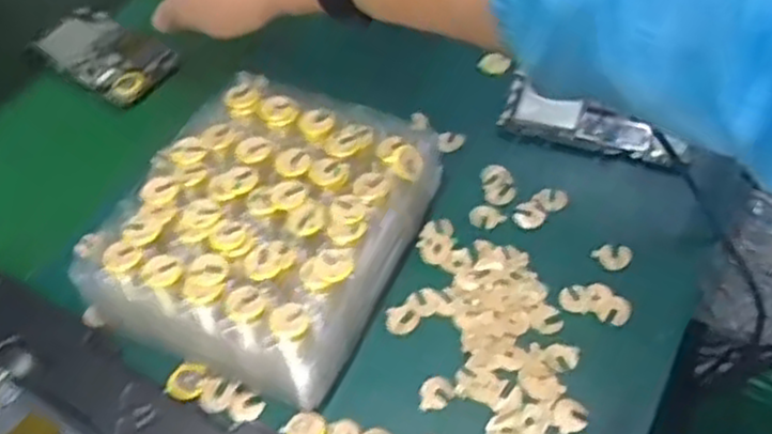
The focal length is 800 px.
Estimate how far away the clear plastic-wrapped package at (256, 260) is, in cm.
46.3
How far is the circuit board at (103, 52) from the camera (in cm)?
61.5
